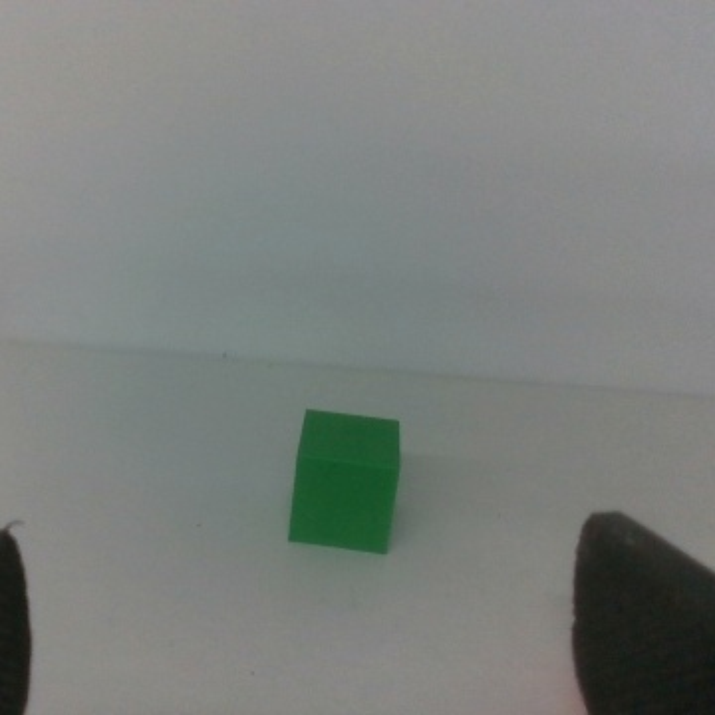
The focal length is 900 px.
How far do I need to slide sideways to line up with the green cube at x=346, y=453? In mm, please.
right by 34 millimeters
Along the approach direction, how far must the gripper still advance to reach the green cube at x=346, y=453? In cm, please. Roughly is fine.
approx. 29 centimeters
